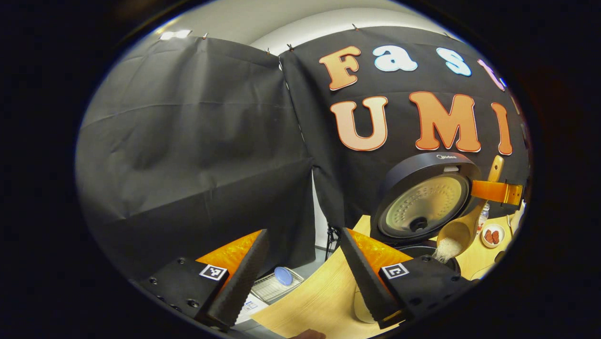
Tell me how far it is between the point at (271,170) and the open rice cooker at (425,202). 68.8cm
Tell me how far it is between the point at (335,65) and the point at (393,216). 95.7cm
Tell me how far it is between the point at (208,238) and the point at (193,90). 69.2cm
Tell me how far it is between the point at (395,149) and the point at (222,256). 80.5cm
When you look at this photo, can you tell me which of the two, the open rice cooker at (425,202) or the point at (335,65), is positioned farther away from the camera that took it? the point at (335,65)
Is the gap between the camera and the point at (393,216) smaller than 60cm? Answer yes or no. yes
